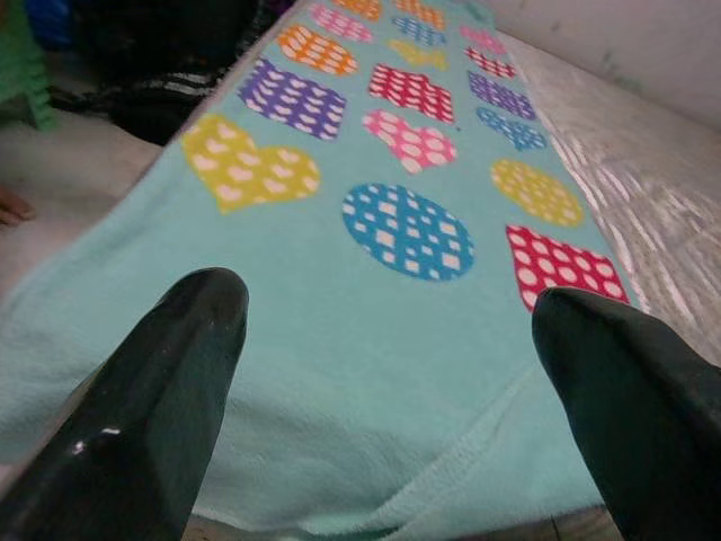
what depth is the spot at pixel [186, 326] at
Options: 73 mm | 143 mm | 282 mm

73 mm

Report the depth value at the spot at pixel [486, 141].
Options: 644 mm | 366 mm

644 mm

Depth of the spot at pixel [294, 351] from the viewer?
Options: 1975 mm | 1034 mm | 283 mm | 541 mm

283 mm

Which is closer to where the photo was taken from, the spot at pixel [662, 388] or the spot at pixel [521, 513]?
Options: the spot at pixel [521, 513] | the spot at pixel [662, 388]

the spot at pixel [662, 388]

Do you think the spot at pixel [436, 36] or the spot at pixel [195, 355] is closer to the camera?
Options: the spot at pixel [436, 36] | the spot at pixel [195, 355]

the spot at pixel [195, 355]

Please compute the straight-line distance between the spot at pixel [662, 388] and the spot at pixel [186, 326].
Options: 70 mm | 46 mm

70 mm

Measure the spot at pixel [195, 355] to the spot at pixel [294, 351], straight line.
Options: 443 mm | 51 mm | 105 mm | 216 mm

216 mm

